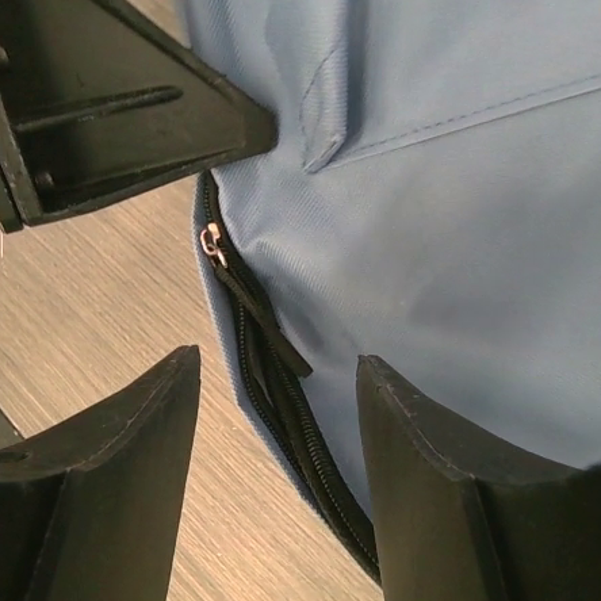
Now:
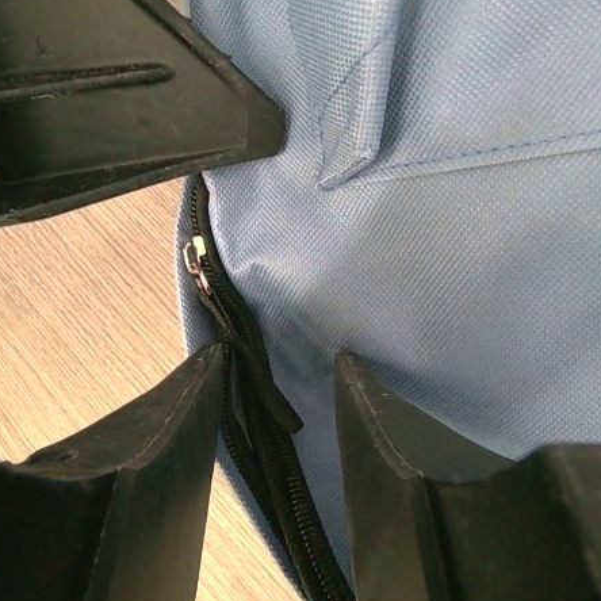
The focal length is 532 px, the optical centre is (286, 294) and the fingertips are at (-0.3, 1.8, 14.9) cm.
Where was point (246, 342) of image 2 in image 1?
[259, 308]
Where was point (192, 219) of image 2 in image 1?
[206, 210]
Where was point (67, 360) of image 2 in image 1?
[107, 356]
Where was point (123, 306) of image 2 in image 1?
[154, 302]
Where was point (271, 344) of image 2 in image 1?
[280, 307]
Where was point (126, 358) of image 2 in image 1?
[159, 348]
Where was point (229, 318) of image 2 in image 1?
[245, 288]
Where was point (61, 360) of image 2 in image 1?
[103, 357]
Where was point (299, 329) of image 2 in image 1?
[302, 292]
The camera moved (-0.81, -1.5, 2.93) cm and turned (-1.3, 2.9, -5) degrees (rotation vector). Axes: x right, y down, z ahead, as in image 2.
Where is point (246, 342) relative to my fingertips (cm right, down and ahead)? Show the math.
Match in image 1: (259, 308)
Lens distortion: small
Without the rotation = (259, 308) rotated by (1.3, -2.9, 5) degrees = (231, 292)
Parallax in y = 292 - 342 = -50 px
Pixels from centre = 292 - 294 = -2 px
Depth = (focal length * move down - pixels from centre * move ahead) / parallax = (532 * (-1.5) - (-2) * 2.93) / (-50) = (-798 - (-5.86)) / (-50) = -792.14 / (-50) = 15.8 cm
Right of the camera = (x - centre x) * depth / focal length = (246 - 286) * 15.8 / 532 = -1.2 cm
Down from the camera = (y - centre y) * depth / focal length = (342 - 294) * 15.8 / 532 = 1.4 cm
From the fingertips = (right, down, depth) - fingertips = (-1.2, 1.4, 15.8) - (-0.3, 1.8, 14.9) = (-0.9, -0.4, 0.9) cm
Between the fingers? maybe
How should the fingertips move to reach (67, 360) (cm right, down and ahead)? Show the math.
Match in image 1: (107, 356)
Lens distortion: small
Without the rotation = (107, 356) rotated by (1.3, -2.9, 5) degrees = (73, 328)
Parallax in y = 328 - 360 = -32 px
Pixels from centre = 328 - 294 = 34 px
Depth = (focal length * move down - pixels from centre * move ahead) / parallax = (532 * (-1.5) - 34 * 2.93) / (-32) = (-798 - 99.62) / (-32) = -897.62 / (-32) = 28.1 cm
Right of the camera = (x - centre x) * depth / focal length = (67 - 286) * 28.1 / 532 = -11.6 cm
Down from the camera = (y - centre y) * depth / focal length = (360 - 294) * 28.1 / 532 = 3.5 cm
From the fingertips = (right, down, depth) - fingertips = (-11.6, 3.5, 28.1) - (-0.3, 1.8, 14.9) = (-11.3, 1.7, 13.2) cm
Between the fingers? no
